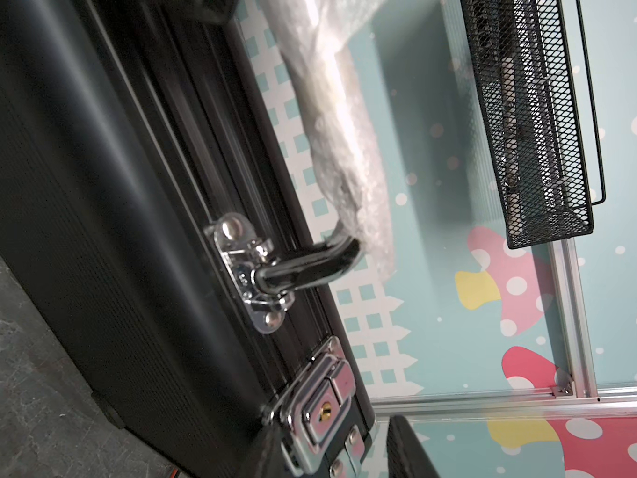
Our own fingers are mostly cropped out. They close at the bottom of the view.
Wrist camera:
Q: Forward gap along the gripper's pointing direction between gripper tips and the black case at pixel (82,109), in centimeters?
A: ~1.9 cm
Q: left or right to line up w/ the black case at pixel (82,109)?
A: left
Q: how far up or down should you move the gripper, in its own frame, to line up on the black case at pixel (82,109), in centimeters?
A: 8.7 cm up
